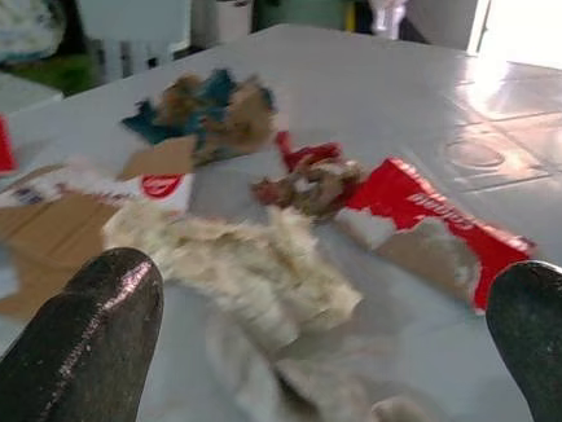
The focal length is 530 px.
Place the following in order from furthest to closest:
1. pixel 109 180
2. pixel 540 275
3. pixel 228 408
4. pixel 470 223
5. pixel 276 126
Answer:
pixel 276 126, pixel 109 180, pixel 470 223, pixel 228 408, pixel 540 275

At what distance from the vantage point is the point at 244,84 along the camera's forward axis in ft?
1.346

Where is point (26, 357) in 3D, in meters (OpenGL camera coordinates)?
(-0.032, -0.018, -0.066)

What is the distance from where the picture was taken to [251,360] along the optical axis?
23.2 cm

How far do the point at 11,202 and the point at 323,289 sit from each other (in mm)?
203

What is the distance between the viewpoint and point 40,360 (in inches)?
2.56

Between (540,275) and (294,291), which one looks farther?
(294,291)

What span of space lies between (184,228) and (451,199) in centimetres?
21.2

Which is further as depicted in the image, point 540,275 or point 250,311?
point 250,311

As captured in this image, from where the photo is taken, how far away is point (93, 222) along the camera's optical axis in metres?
0.318

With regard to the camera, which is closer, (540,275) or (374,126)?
(540,275)

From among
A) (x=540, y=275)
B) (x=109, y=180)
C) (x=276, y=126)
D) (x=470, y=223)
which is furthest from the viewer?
(x=276, y=126)

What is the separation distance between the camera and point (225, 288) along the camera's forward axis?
244 mm

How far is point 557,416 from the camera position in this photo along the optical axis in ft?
0.258

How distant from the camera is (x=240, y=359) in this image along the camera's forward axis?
23.5cm

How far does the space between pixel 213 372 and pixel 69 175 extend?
0.197 m

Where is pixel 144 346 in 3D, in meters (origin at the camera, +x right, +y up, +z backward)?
(-0.024, -0.024, -0.093)

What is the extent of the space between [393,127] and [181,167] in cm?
25.6

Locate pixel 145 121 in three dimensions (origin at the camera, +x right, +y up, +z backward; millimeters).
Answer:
(-103, 69, -407)

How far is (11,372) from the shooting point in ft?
0.208

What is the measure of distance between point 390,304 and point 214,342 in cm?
9.9

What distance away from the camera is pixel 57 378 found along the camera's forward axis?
6.3 cm

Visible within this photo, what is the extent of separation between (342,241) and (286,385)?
0.122 meters
